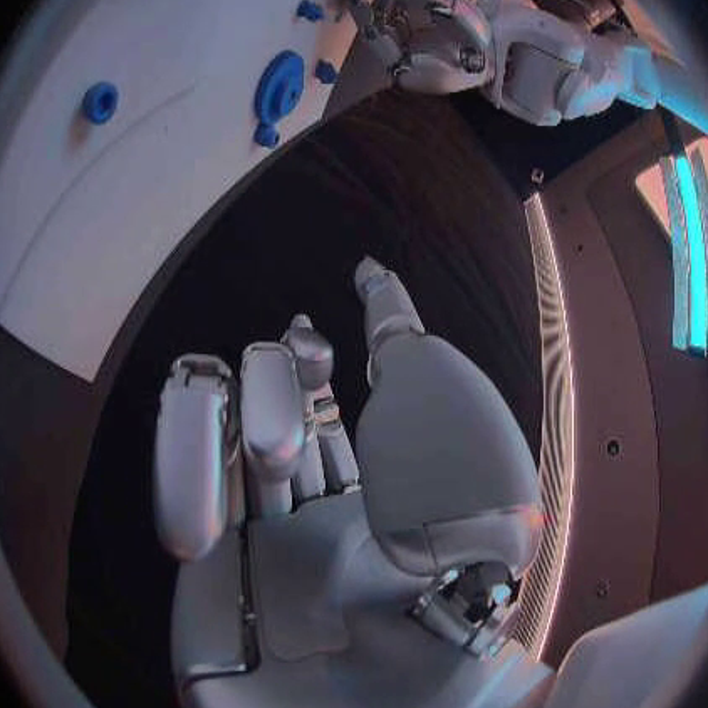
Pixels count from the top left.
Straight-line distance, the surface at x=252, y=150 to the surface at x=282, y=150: 3.2 inches.
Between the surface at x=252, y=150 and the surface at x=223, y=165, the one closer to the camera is the surface at x=223, y=165.
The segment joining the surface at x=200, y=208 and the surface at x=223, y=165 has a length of 1.5 inches.
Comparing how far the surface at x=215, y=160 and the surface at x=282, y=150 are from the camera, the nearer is the surface at x=215, y=160.
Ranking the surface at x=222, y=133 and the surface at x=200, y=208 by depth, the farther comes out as the surface at x=200, y=208.
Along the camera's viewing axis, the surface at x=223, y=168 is 6.5 inches out.
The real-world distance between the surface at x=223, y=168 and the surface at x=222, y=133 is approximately 1.4 inches.
